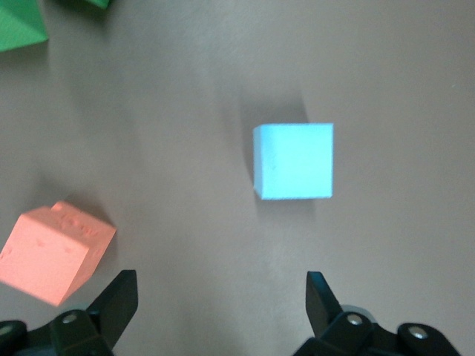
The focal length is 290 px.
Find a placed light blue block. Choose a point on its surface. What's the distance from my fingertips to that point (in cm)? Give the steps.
Where the fingertips would meet: at (221, 289), depth: about 16.4 cm
Placed light blue block: at (292, 152), depth: about 23.7 cm
Ahead = object depth - fingertip depth = 23.7 - 16.4 = 7.3 cm
Right of the fingertips: about 5.4 cm
Down from the fingertips: about -8.6 cm
Straight-line distance = sqrt(ahead^2 + right^2 + down^2) = sqrt(7.3^2 + 5.4^2 + (-8.6)^2) = 12.5 cm
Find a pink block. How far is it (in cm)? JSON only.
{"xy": [55, 248], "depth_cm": 23.5}
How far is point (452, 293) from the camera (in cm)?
32.8
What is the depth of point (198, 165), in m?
0.294
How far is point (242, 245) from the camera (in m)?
0.307
